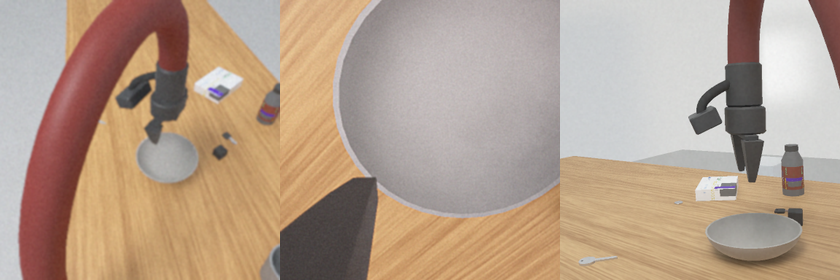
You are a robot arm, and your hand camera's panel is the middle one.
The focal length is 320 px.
What distance separates the bowl at (470,86) from the surface at (394,271)? 16.5 centimeters
Quick one: the bowl at (470,86) nearer the lens than the surface at (394,271)? Answer yes or no. yes
depth from camera for the surface at (443,257) 26.2 centimeters
What's the range from the camera to the surface at (413,124)? 20.8 centimeters
Work out how far the surface at (296,34) is from the camera's viewpoint. 18.7 centimeters
For this image, is the surface at (315,187) less than 10 centimeters away from the camera? Answer yes or no. no
In the actual world, the surface at (296,34) is how far from the surface at (443,257)? 19.6 centimeters
